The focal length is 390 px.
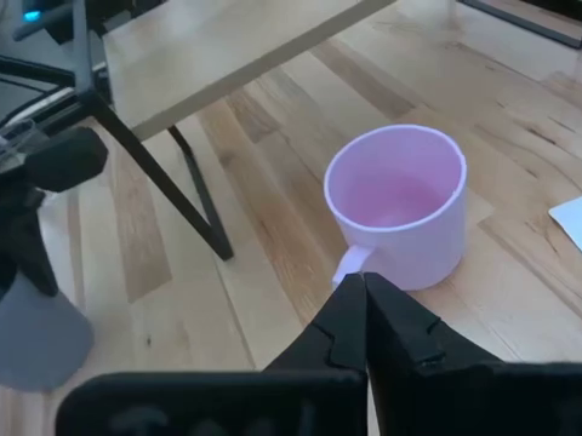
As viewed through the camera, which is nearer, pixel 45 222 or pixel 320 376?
pixel 320 376

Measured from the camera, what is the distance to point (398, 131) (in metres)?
0.26

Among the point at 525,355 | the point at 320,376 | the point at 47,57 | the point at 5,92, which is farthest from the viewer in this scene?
the point at 47,57

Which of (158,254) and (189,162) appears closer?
(158,254)

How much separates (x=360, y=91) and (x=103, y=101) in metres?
0.29

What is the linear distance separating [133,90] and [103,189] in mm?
251

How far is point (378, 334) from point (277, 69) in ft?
1.68

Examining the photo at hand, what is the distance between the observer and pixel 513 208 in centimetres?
29.1

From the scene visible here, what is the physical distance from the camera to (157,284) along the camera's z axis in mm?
375

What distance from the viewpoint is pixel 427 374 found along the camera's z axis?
0.186ft

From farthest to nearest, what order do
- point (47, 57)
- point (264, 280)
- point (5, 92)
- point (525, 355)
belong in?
point (47, 57) > point (5, 92) > point (264, 280) > point (525, 355)

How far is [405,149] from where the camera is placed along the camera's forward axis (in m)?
0.26

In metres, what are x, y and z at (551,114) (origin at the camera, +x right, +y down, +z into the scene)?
(0.232, -0.093, 0.332)

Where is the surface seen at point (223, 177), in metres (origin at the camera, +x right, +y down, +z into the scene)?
(-0.072, -0.044, 0.436)

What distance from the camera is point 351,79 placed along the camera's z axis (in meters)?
0.47

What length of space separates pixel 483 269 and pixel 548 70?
234mm

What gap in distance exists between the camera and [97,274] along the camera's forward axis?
0.41 meters

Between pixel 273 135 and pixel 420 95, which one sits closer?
pixel 420 95

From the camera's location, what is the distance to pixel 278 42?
0.26m

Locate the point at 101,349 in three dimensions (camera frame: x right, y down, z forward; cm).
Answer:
(-16.3, 11.4, 35.0)

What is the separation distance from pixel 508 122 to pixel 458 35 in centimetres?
16.4

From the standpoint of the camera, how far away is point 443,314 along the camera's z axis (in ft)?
0.86

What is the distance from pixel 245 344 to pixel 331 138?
0.741ft
